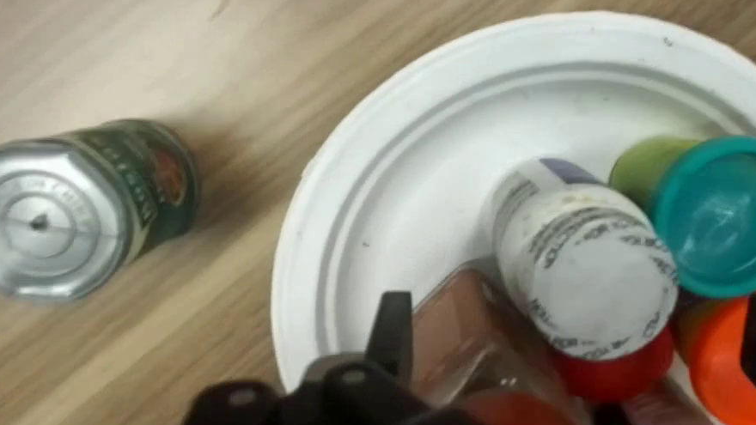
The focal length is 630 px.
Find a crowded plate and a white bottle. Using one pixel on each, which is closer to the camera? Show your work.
Crowded plate: pixel (423, 165), depth: about 23.1 cm
White bottle: pixel (593, 280), depth: about 16.0 cm
Comparison: 16.0 < 23.1
Closer: white bottle
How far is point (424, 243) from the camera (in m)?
0.240
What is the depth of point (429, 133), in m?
0.226
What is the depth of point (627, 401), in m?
0.201
